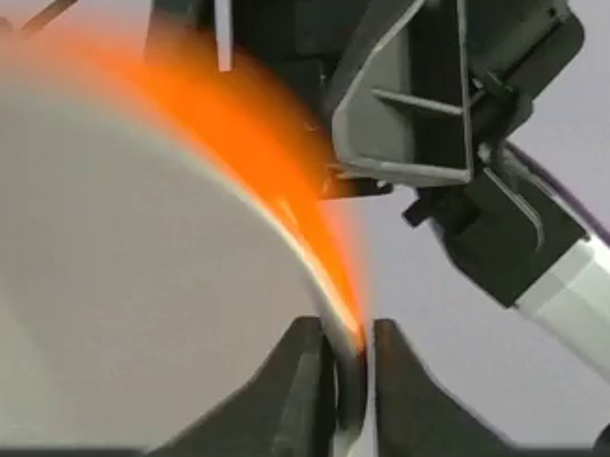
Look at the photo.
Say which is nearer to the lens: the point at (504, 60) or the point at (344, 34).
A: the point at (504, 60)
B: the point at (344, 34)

B

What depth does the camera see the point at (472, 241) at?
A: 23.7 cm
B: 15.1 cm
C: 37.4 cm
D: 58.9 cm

C

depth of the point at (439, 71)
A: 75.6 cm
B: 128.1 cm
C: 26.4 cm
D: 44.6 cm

C

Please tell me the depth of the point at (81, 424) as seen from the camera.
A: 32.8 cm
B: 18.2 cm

B

